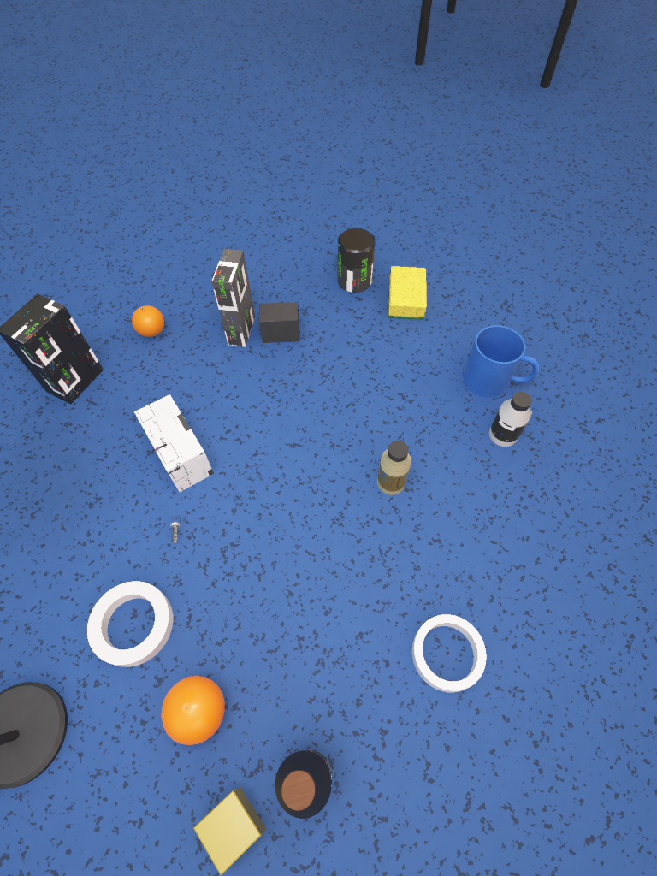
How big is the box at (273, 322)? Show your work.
Real size ~ 7.4 cm
Edge pixels: (259, 323), (298, 321)
Apparent size = sqrt((298 - 259)**2 + (323 - 321)**2) = 39 px
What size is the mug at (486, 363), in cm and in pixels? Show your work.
Real size ~ 11.7 cm
Edge pixels: (462, 375), (524, 346)
Apparent size = sqrt((524 - 462)**2 + (375 - 346)**2) = 68 px
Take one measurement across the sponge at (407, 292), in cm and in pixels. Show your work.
Real size ~ 7.4 cm
Edge pixels: (389, 292), (426, 293)
Apparent size = sqrt((426 - 389)**2 + (293 - 292)**2) = 37 px
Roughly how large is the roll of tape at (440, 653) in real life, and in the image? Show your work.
Real size ~ 10.0 cm
Edge pixels: (412, 653), (485, 653)
Apparent size = 485 - 412 = 73 px
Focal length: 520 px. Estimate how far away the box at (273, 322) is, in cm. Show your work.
Depth = focal length * real size / apparent size = 520 * 7.4 / 39 = 98.7 cm
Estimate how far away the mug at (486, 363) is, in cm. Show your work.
Depth = focal length * real size / apparent size = 520 * 11.7 / 68 = 89.5 cm
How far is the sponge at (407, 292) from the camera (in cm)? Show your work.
Depth = focal length * real size / apparent size = 520 * 7.4 / 37 = 104.0 cm
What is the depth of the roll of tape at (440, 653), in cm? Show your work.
Depth = focal length * real size / apparent size = 520 * 10.0 / 73 = 71.2 cm
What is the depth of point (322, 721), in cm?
70.1
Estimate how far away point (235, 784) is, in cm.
66.6
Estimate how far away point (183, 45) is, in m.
1.67
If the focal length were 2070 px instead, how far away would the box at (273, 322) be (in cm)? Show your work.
Depth = focal length * real size / apparent size = 2070 * 7.4 / 39 = 392.8 cm
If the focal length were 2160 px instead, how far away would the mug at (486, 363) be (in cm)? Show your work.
Depth = focal length * real size / apparent size = 2160 * 11.7 / 68 = 371.6 cm
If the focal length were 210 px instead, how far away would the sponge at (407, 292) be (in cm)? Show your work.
Depth = focal length * real size / apparent size = 210 * 7.4 / 37 = 42.0 cm
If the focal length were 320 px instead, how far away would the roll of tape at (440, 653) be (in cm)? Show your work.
Depth = focal length * real size / apparent size = 320 * 10.0 / 73 = 43.8 cm
